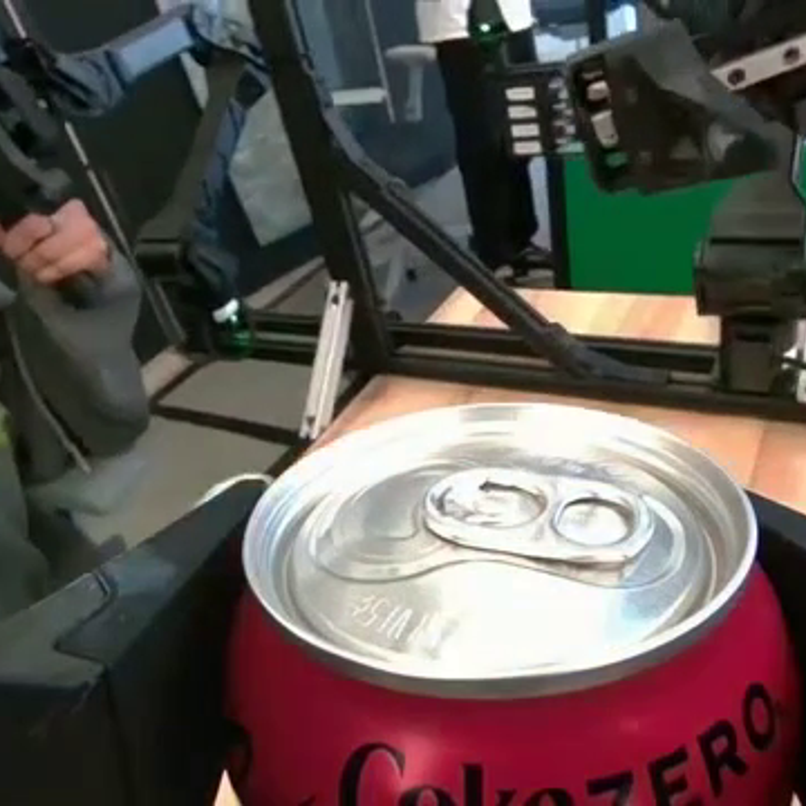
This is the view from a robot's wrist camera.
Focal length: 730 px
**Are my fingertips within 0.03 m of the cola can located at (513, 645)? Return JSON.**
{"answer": false}

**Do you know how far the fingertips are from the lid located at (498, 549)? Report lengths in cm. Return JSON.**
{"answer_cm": 3.2}

